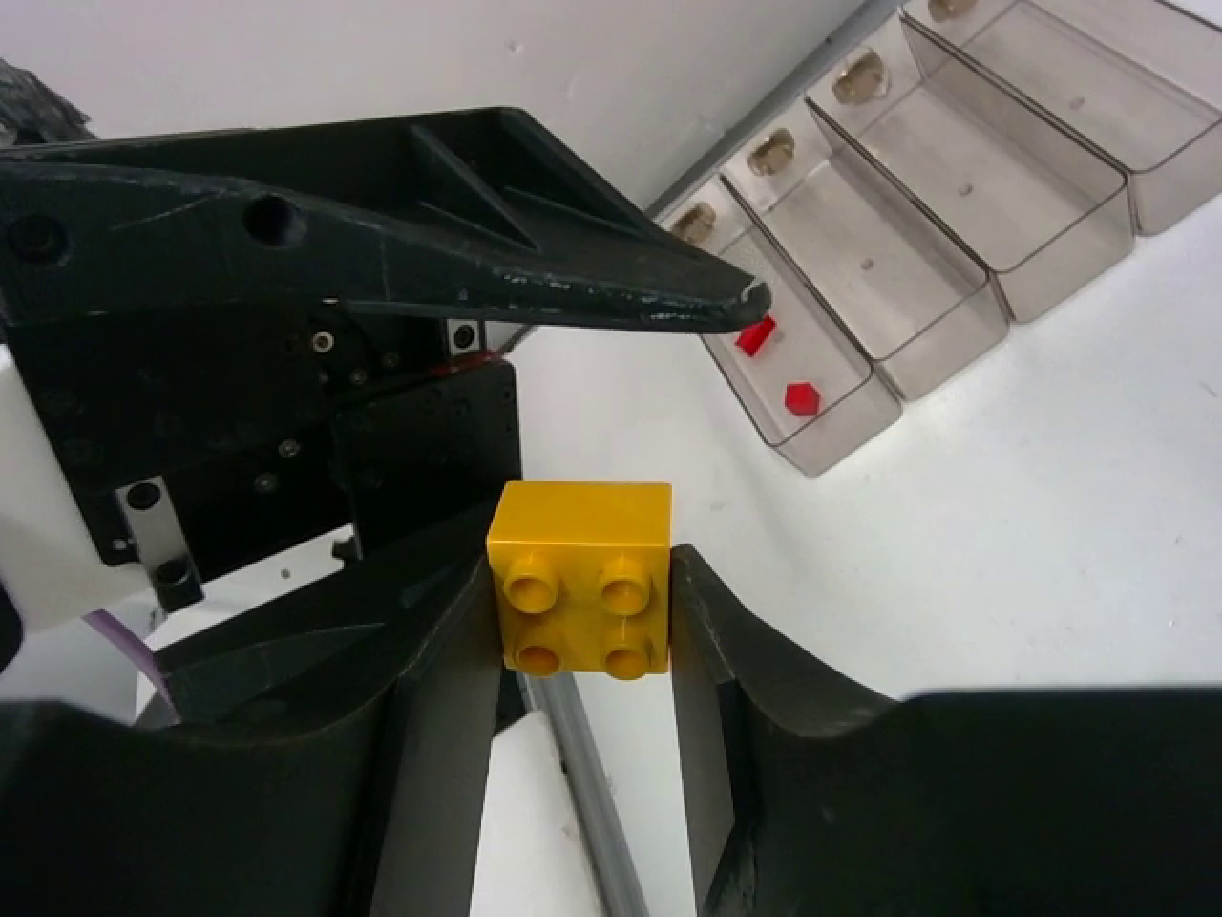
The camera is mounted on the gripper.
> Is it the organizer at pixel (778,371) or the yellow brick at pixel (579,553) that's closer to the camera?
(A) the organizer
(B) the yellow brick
(B)
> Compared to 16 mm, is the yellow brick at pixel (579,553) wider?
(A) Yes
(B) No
(A)
